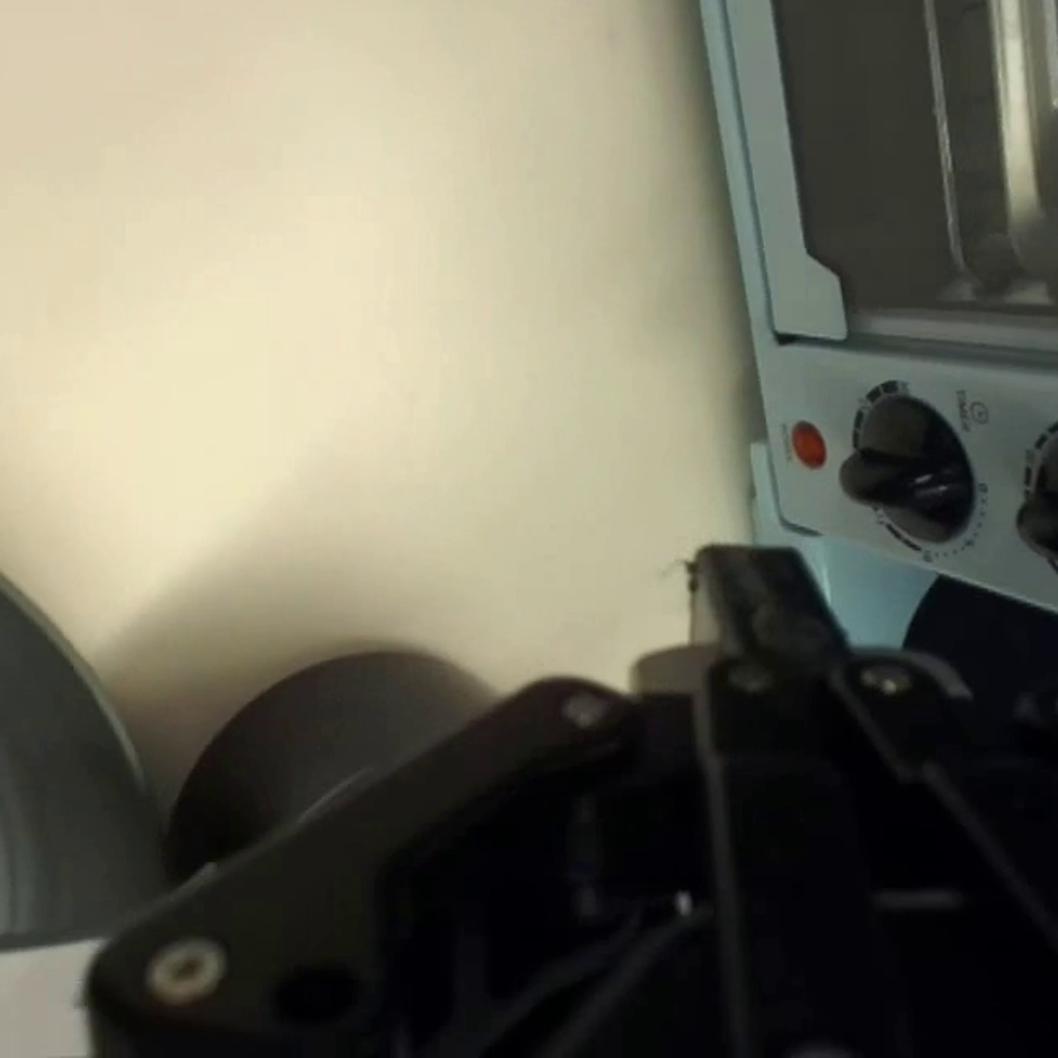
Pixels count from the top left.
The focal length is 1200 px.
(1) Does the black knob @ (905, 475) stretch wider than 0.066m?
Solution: No.
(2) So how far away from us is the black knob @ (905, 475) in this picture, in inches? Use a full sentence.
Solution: Looking through the camera, the black knob @ (905, 475) is about 11.8in away.
